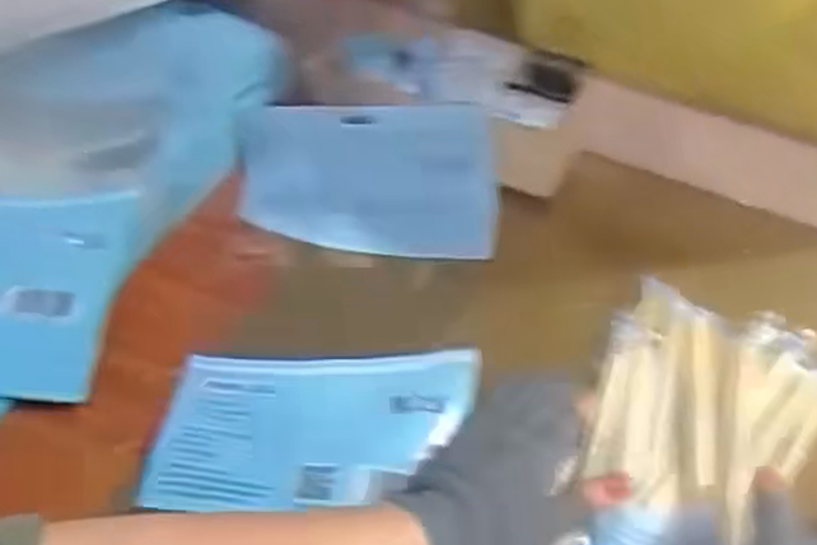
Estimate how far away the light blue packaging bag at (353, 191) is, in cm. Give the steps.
Opposite edges: (241, 182), (498, 182)
Actual span ≈ 19.2 cm
Span in pixels = 498 - 241 = 257 px
Focal length ≈ 950 px
Distance = focal length * actual span / span in pixels = 950 * 19.2 / 257 = 71.0 cm
